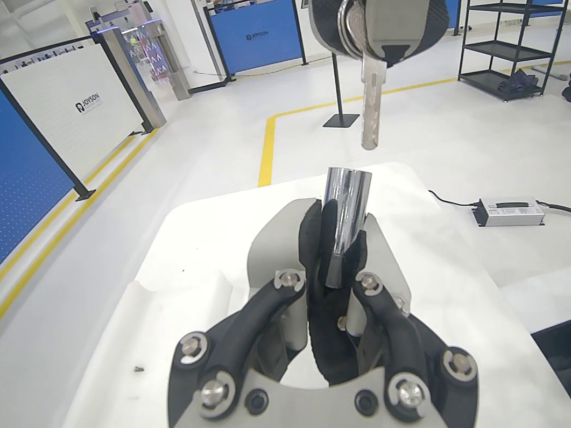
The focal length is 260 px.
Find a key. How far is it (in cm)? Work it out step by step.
Pixel: (373, 73)
Edge pixels: (369, 149), (374, 59)
Size in pixels = √((374 − 369)² + (149 − 59)²) = 90 px
Real size ≈ 3.6 cm
Depth = focal length × real size ÷ size in pixels = 260 × 3.6 ÷ 90 = 10.4 cm
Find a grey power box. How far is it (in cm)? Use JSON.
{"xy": [512, 211], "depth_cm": 117.0}
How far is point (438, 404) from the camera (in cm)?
6.5
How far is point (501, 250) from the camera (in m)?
1.100
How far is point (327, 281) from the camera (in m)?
0.118
